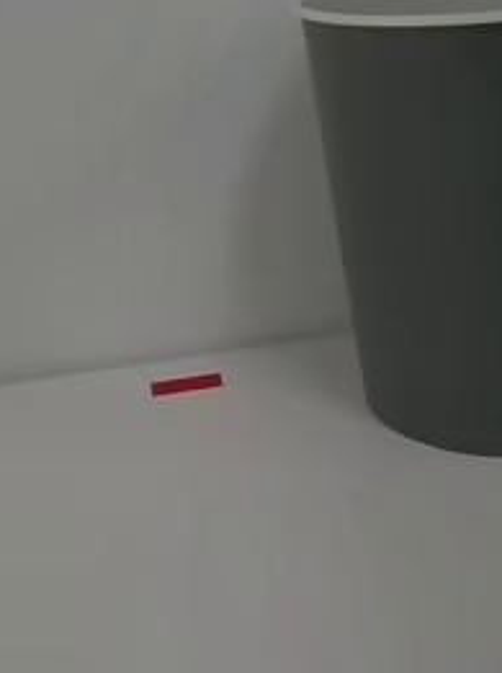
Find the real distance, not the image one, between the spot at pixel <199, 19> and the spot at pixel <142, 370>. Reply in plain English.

That's roughly 0.228 m.

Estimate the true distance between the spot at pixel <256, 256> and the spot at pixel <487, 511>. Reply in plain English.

They're about 0.246 m apart.

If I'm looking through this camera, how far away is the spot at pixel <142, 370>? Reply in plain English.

I'd say 0.677 m.

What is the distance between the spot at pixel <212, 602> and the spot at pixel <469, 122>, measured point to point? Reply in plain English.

Just about 0.242 m.

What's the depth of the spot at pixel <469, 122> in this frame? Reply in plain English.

It's about 0.449 m away.

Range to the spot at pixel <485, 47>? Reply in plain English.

Roughly 0.428 m.

